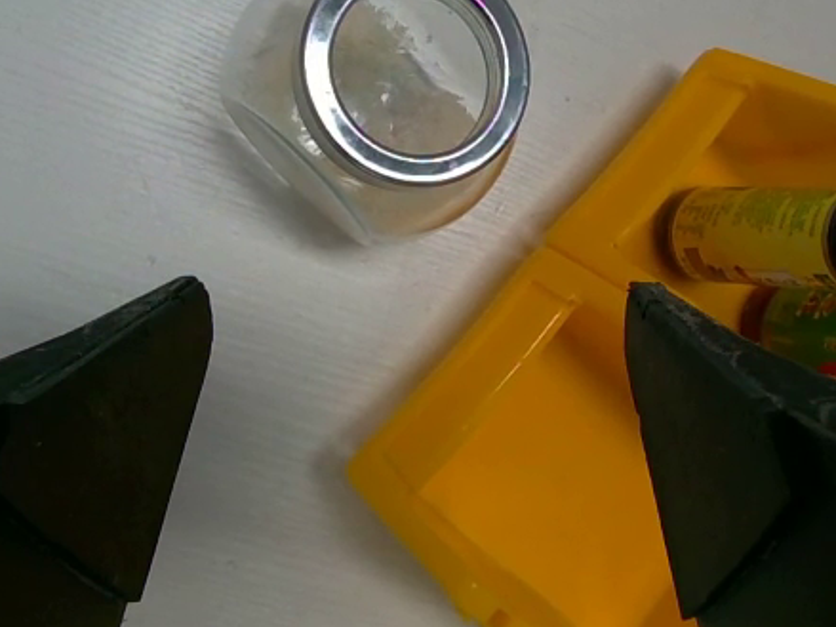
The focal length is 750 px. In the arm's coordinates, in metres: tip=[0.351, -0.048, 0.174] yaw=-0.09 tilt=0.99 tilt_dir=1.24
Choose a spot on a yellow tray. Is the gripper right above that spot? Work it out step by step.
Yellow tray: pixel (507, 473)
Going straight down, the gripper lands at: (292, 276)
Error right in the image: about 0.093 m
Error up in the image: about -0.086 m
Image right, in the arm's axes = (cos(yaw), sin(yaw)) = (cos(-0.09), sin(-0.09)) = (0.996, -0.090)
Image up, in the arm's axes = (-sin(yaw), cos(yaw)) = (0.090, 0.996)
Move = error right * image right + error up * image up = 0.093 * (0.996, -0.090) + (-0.086) * (0.090, 0.996) = (0.085, -0.094) m
New position = tip + move = (0.351, -0.048) + (0.085, -0.094) = (0.436, -0.142) m
Length of the move = sqrt(0.085^2 + (-0.094)^2) = 0.127 m
Lined up (within 0.02 m)? 0.127 >= 0.02, so no
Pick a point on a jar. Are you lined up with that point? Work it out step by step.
Jar: pixel (376, 71)
Going straight down, the gripper lands at: (292, 276)
Error right in the image: about 0.007 m
Error up in the image: about 0.060 m
Image right, in the arm's axes = (cos(yaw), sin(yaw)) = (cos(-0.09), sin(-0.09)) = (0.996, -0.090)
Image up, in the arm's axes = (-sin(yaw), cos(yaw)) = (0.090, 0.996)
Move = error right * image right + error up * image up = 0.007 * (0.996, -0.090) + 0.060 * (0.090, 0.996) = (0.012, 0.059) m
New position = tip + move = (0.351, -0.048) + (0.012, 0.059) = (0.363, 0.011) m
Length of the move = sqrt(0.012^2 + 0.059^2) = 0.060 m
Lined up (within 0.02 m)? 0.060 >= 0.02, so no
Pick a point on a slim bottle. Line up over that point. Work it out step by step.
Slim bottle: pixel (756, 235)
Going straight down, the gripper lands at: (292, 276)
Error right in the image: about 0.165 m
Error up in the image: about 0.017 m
Image right, in the arm's axes = (cos(yaw), sin(yaw)) = (cos(-0.09), sin(-0.09)) = (0.996, -0.090)
Image up, in the arm's axes = (-sin(yaw), cos(yaw)) = (0.090, 0.996)
Move = error right * image right + error up * image up = 0.165 * (0.996, -0.090) + 0.017 * (0.090, 0.996) = (0.166, 0.002) m
New position = tip + move = (0.351, -0.048) + (0.166, 0.002) = (0.517, -0.046) m
Length of the move = sqrt(0.166^2 + 0.002^2) = 0.166 m
Lined up before moving (within 0.02 m)? 0.166 >= 0.02, so no
